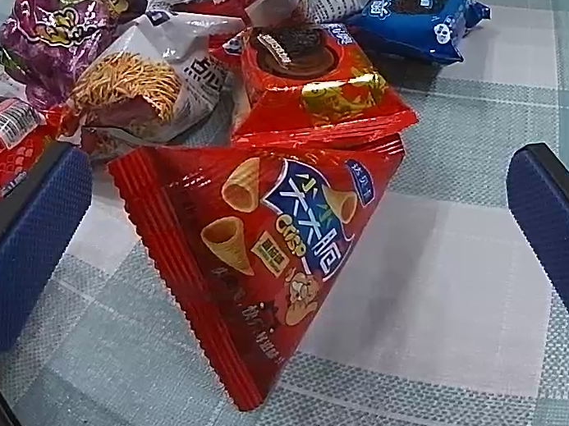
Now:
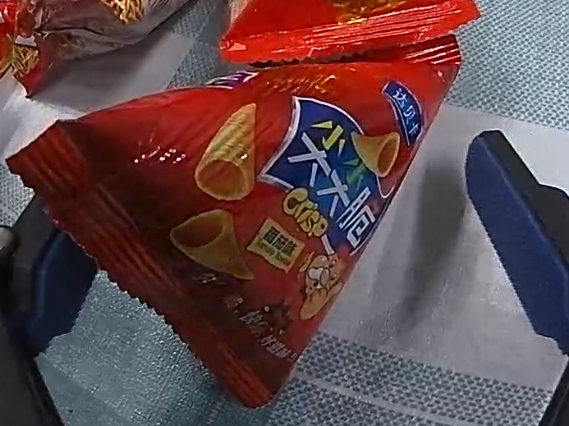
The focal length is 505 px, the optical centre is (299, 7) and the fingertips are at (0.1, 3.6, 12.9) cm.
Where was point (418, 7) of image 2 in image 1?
[372, 118]
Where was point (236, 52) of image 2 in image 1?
[242, 143]
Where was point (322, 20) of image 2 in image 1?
[303, 125]
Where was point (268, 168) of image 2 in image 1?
[267, 196]
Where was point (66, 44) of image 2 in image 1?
[101, 144]
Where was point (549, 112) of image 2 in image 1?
[480, 195]
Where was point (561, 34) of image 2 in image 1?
[490, 140]
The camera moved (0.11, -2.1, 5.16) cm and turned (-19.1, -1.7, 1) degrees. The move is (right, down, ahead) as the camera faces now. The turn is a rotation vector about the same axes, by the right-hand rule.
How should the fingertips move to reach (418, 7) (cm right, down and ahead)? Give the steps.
Same point in image 1: (372, 118)
Lens distortion: small
Corrected for the turn = (372, 118) rotated by (19.1, 1.7, -1) degrees = (387, -54)
Disparity in y = -54 - 7 = -61 px
Pixels from centre = -54 - 7 = -61 px
Depth = (focal length × move down - pixels from centre × move ahead) / disparity = (505 × (-2.1) - (-61) × 5.16) / (-61) = (-1060.5 - (-314.76)) / (-61) = -745.74 / (-61) = 12.2 cm
Right of the camera = (x - centre x) × depth / focal length = (418 - 299) × 12.2 / 505 = 2.9 cm
Down from the camera = (y - centre y) × depth / focal length = (7 - 7) × 12.2 / 505 = 0.0 cm
Offset = (right, down, depth) - fingertips = (2.9, 0.0, 12.2) - (0.1, 3.6, 12.9) = (2.8, -3.6, -0.7) cm
Between the fingers? no
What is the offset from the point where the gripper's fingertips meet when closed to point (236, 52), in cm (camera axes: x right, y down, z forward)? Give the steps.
Same point in image 1: (242, 143)
Lens distortion: small
Corrected for the turn = (242, 143) rotated by (19.1, 1.7, -1) degrees = (260, -28)
Disparity in y = -28 - 52 = -80 px
Pixels from centre = -28 - 7 = -35 px
Depth = (focal length × move down - pixels from centre × move ahead) / disparity = (505 × (-2.1) - (-35) × 5.16) / (-80) = (-1060.5 - (-180.6)) / (-80) = -879.9 / (-80) = 11.0 cm
Right of the camera = (x - centre x) × depth / focal length = (236 - 299) × 11.0 / 505 = -1.4 cm
Down from the camera = (y - centre y) × depth / focal length = (52 - 7) × 11.0 / 505 = 1.0 cm
Offset = (right, down, depth) - fingertips = (-1.4, 1.0, 11.0) - (0.1, 3.6, 12.9) = (-1.5, -2.6, -1.9) cm
Between the fingers? no
